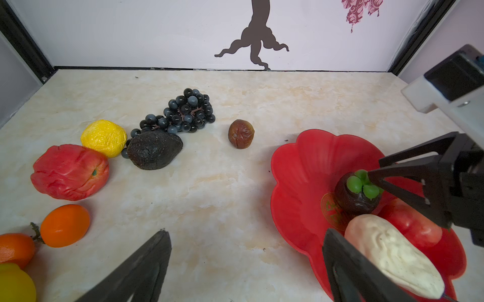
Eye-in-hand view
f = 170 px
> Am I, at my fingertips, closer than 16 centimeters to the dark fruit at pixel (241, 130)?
No.
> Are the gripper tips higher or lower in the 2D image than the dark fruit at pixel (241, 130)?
Lower.
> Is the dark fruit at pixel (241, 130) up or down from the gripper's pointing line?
Down.
